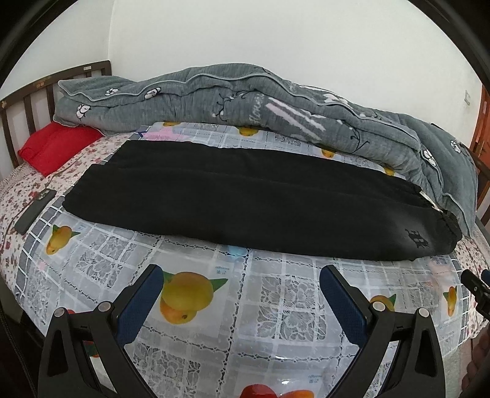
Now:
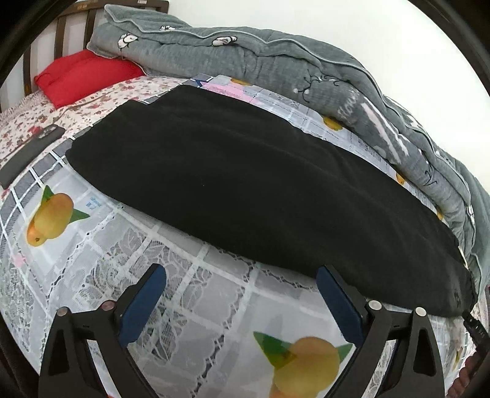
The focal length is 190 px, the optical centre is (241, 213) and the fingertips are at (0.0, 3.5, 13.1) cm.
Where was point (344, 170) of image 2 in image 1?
[250, 167]
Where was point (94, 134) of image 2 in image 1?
[75, 190]
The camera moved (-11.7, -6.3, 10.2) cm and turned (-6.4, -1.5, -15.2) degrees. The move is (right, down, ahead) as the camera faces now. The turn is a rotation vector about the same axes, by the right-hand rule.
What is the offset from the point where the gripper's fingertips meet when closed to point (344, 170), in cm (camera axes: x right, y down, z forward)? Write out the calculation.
Same point in image 1: (250, 167)
Lens distortion: too large to triangulate
Depth by eye ≈ 28.1 cm
Right of the camera ≈ 17.5 cm
Down from the camera ≈ -7.2 cm
Offset = (right, down, depth) - fingertips = (17.5, -7.2, 28.1) - (0.0, 3.5, 13.1) = (17.5, -10.7, 15.0) cm
Between the fingers? no
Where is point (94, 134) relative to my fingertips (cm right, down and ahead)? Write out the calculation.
Same point in image 1: (75, 190)
Lens distortion: too large to triangulate
Depth by eye ≈ 14.3 cm
Right of the camera ≈ -15.7 cm
Down from the camera ≈ -8.4 cm
Offset = (right, down, depth) - fingertips = (-15.7, -8.4, 14.3) - (0.0, 3.5, 13.1) = (-15.7, -11.9, 1.2) cm
Between the fingers? no
